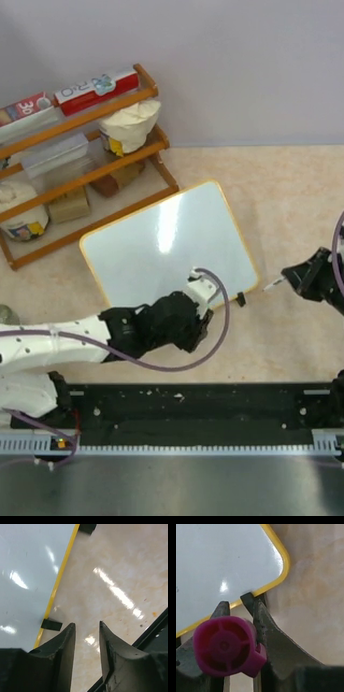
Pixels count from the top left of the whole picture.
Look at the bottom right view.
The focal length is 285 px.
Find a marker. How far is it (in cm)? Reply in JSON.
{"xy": [226, 646], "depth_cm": 7.3}
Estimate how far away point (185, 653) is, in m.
0.084
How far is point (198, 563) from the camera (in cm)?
31.5
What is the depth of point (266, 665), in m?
0.074
